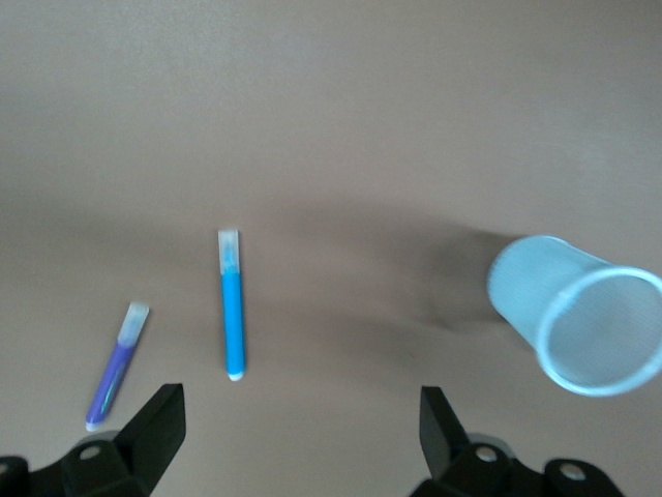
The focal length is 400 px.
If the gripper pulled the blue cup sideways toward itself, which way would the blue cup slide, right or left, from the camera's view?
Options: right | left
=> left
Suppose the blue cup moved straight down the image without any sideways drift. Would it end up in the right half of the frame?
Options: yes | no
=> yes
